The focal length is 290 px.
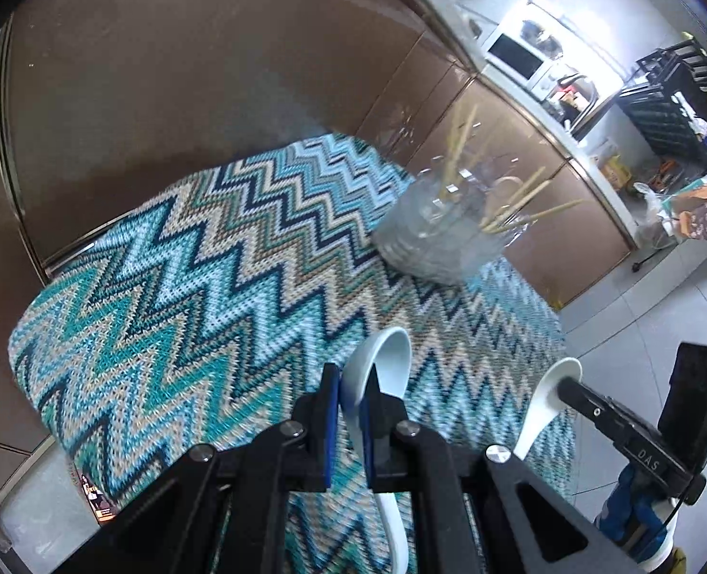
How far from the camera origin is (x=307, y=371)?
20.0 cm

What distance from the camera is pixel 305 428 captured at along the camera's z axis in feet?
0.253

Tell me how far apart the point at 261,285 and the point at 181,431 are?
125mm

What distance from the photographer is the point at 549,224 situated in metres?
0.917

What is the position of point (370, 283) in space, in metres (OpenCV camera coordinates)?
(0.017, -0.003, 0.286)

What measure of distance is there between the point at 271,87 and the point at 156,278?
0.236m

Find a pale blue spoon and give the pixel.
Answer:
(378, 355)

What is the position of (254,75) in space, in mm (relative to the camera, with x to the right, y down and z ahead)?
(-98, -213, 226)

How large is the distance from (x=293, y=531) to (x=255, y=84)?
0.380 meters

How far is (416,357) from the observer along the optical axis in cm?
25.9

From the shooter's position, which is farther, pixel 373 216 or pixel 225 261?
pixel 373 216

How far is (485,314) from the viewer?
0.363 metres

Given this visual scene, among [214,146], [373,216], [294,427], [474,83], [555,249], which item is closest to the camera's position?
[294,427]

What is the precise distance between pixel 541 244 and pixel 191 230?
3.788ft

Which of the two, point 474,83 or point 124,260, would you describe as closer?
point 124,260

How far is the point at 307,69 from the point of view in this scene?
277 millimetres

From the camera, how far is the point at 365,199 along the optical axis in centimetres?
37.8

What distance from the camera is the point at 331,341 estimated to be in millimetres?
225
